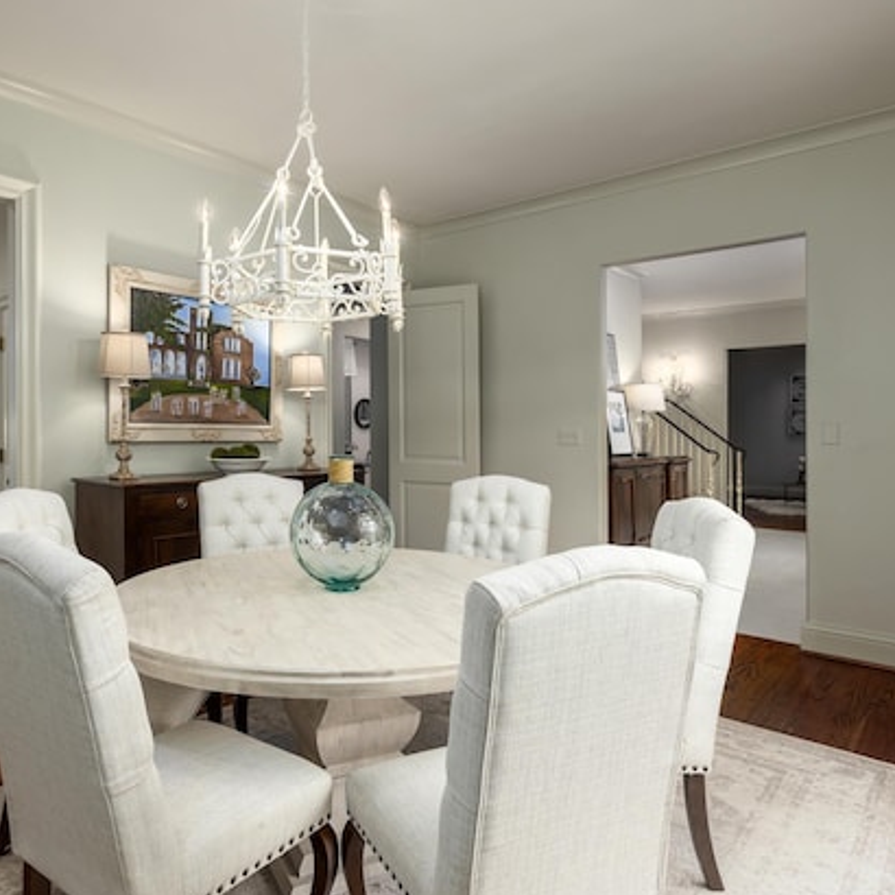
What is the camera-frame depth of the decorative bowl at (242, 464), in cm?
377.1
